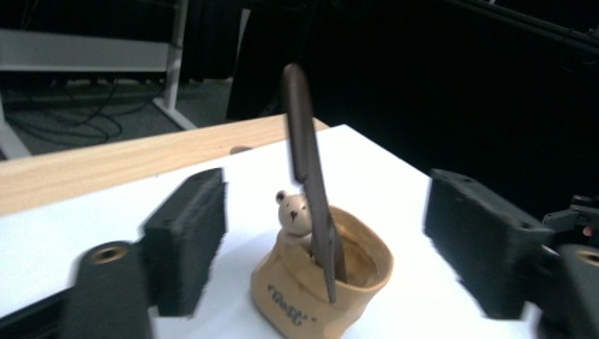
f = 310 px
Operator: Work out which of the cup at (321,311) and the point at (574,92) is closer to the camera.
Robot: The cup at (321,311)
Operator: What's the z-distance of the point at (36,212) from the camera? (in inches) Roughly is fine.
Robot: 9 in
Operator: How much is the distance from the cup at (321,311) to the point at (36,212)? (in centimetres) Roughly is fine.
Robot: 23 cm
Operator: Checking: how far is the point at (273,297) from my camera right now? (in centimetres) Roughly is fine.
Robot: 21 cm
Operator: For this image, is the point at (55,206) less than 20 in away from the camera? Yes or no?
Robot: Yes
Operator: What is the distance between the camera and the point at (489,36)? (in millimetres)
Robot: 1089 mm
